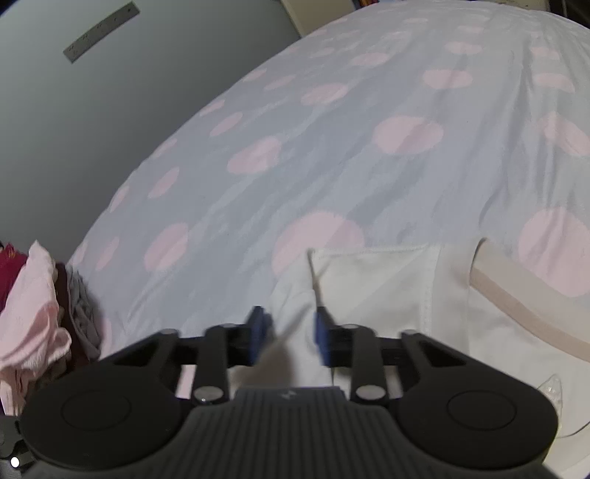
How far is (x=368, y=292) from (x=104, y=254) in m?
0.424

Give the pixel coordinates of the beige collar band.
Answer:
(516, 298)

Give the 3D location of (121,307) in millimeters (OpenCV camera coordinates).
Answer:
(-199, 69, 275)

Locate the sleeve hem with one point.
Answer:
(372, 252)

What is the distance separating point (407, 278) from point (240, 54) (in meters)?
1.611

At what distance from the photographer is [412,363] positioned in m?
0.069

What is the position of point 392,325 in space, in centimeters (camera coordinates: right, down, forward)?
(5.7, 4.3, 14.5)

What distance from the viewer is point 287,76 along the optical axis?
1.576ft

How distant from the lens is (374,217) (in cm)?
19.7

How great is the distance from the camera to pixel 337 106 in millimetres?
320

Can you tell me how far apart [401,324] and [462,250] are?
0.063 metres

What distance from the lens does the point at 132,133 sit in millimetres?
1107

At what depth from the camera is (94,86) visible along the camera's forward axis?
87.9cm

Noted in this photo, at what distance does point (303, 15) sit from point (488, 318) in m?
1.905

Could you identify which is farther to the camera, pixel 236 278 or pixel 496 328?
pixel 236 278

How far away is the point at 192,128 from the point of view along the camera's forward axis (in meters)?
0.542

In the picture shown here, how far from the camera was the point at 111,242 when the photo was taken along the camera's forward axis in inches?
15.60

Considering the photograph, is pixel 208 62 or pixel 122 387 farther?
pixel 208 62
